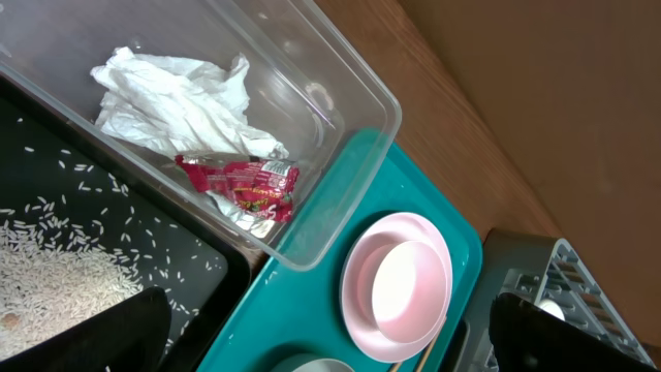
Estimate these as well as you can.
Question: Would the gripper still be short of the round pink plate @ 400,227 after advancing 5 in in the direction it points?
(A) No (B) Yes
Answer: B

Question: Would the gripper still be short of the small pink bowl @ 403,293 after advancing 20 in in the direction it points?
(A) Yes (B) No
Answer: B

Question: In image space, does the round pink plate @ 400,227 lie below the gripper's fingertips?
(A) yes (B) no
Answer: B

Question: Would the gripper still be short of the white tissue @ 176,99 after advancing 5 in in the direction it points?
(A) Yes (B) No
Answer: A

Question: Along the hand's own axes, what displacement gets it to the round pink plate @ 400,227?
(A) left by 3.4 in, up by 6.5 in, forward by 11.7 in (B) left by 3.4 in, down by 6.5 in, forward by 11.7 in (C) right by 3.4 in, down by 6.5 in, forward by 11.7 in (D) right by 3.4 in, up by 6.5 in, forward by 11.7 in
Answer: C

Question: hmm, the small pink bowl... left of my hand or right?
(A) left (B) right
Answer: B

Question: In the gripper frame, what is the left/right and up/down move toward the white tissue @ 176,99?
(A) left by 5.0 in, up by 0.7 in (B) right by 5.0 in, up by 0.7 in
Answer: A

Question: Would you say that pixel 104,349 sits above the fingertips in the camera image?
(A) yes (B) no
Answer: B

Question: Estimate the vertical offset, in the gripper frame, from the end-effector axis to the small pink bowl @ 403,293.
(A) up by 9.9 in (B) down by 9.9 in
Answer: B

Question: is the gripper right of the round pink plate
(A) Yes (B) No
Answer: B

